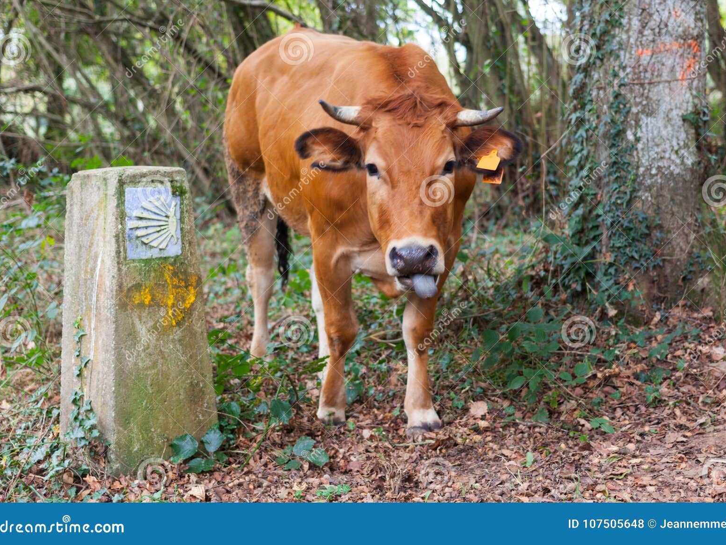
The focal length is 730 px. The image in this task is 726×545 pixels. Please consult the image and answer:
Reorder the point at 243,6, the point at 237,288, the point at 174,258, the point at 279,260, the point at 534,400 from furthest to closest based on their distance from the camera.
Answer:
1. the point at 243,6
2. the point at 237,288
3. the point at 279,260
4. the point at 534,400
5. the point at 174,258

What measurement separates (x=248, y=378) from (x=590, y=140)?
111 inches

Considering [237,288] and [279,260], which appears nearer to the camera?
[279,260]

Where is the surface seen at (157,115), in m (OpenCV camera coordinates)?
(-2.94, -2.25, 10.43)

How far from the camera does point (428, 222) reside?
12.2 ft

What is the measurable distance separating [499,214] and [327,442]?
516 cm

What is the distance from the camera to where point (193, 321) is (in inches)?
146

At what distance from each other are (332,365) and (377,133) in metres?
1.48

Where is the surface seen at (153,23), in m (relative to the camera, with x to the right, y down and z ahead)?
(-2.91, -3.45, 10.10)

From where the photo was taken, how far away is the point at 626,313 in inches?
191

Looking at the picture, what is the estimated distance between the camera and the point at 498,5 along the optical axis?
7699 millimetres

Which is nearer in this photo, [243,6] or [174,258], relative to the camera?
[174,258]

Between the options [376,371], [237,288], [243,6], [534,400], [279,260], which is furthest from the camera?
[243,6]

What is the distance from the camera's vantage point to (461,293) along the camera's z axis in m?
5.42

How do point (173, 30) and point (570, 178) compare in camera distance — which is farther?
point (173, 30)

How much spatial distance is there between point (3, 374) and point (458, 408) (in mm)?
3025

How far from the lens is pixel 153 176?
11.6 feet

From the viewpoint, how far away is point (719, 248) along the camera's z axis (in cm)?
487

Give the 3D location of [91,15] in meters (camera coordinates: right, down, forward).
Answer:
(-3.81, -3.60, 10.22)

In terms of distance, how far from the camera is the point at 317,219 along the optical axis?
4.45 metres

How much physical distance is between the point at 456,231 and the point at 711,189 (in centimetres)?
192

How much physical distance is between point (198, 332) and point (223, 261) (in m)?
4.29

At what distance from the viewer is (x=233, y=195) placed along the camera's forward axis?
239 inches
